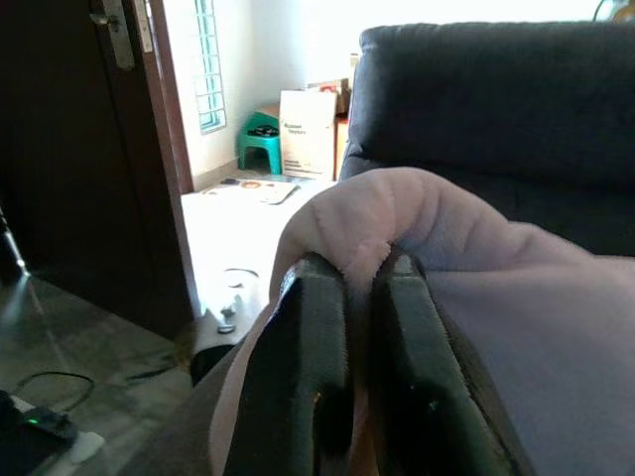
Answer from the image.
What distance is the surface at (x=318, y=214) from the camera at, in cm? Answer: Close to 9.2cm.
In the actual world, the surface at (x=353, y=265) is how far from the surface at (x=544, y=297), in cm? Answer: They're about 4.9cm apart.
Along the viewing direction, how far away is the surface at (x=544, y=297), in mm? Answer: Estimated at 95mm.
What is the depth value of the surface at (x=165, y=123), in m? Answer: 0.909m, roughly.
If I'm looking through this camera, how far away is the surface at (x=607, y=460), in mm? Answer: Around 75mm.
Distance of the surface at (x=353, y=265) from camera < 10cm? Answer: Yes
